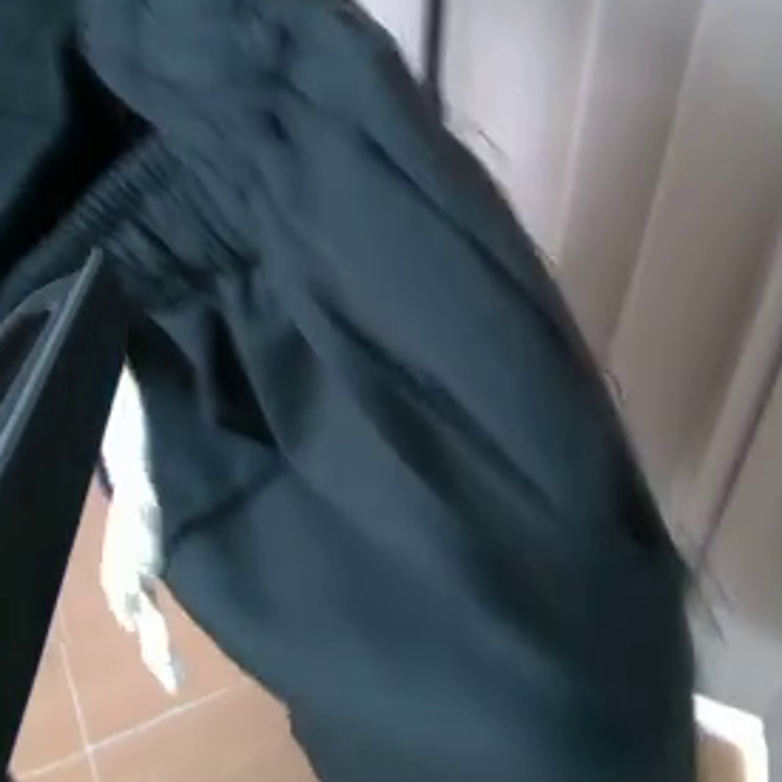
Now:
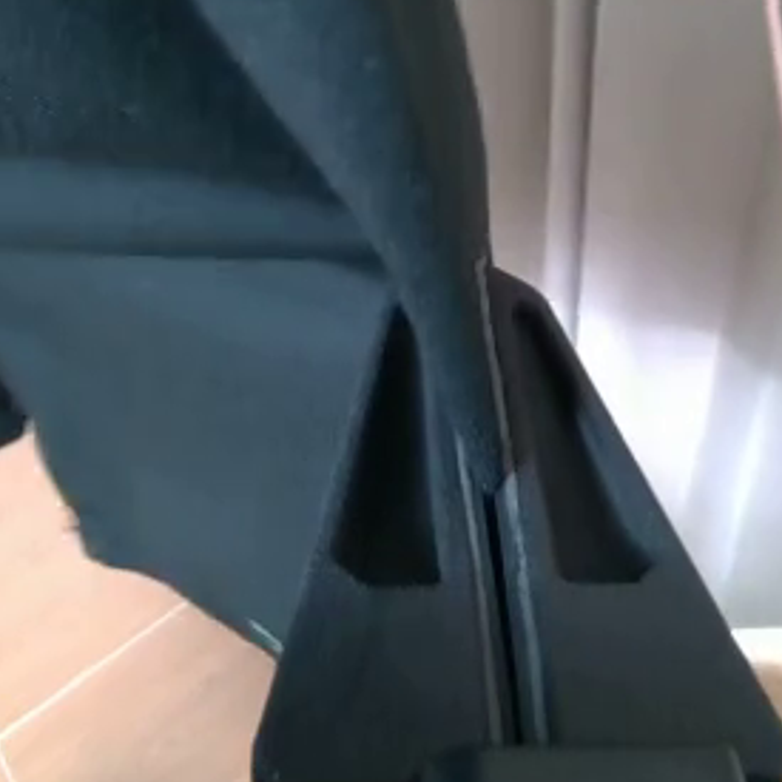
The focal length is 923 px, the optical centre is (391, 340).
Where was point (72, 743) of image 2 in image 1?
[156, 765]
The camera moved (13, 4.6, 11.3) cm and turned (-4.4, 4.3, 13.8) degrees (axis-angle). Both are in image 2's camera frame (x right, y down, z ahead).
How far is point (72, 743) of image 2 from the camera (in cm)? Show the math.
In image 1: (156, 765)
Lens distortion: small
Without the rotation = (156, 765) rotated by (4.4, -4.3, -13.8) degrees = (190, 740)
Shift in x = 190 - 72 = 118 px
Pixels from centre = 190 - 391 = -201 px
Depth = (focal length * move right - pixels from centre * move ahead) / shift = (923 * 13 - (-201) * 11.3) / 118 = (11999 - (-2271.3)) / 118 = 14270.3 / 118 = 120.9 cm
